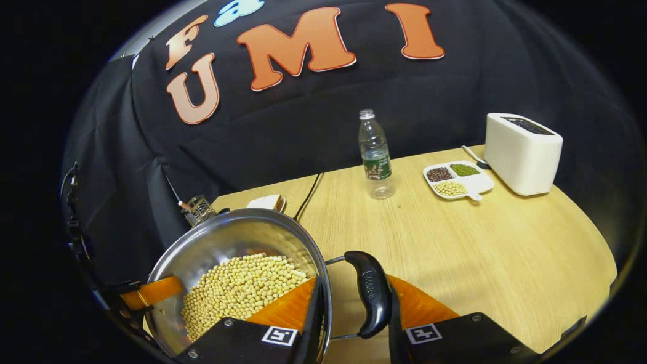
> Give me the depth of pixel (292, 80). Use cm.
I'd say 53.9 centimetres.
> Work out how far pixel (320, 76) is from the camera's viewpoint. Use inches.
20.8 inches, roughly.
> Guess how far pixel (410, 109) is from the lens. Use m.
Roughly 0.551 metres from the viewpoint.
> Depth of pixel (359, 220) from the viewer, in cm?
I'd estimate 39.8 centimetres.
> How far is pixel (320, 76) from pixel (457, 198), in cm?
approx 53.4 centimetres
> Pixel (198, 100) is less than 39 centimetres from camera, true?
No.
